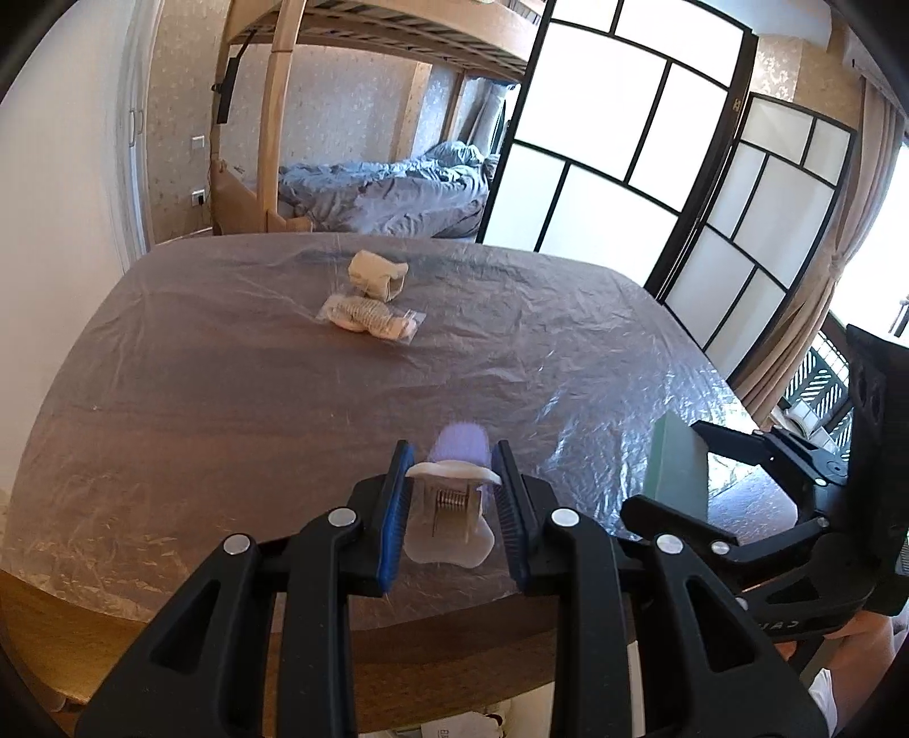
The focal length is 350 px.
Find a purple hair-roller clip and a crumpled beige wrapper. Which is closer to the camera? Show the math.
Purple hair-roller clip: pixel (458, 449), depth ≈ 11.1 cm
Crumpled beige wrapper: pixel (376, 274), depth ≈ 27.0 cm
Compare the depths: 11.1 < 27.0
Closer to the camera: purple hair-roller clip
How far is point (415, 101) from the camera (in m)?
2.238
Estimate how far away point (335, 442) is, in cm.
18.3
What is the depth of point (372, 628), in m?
0.118
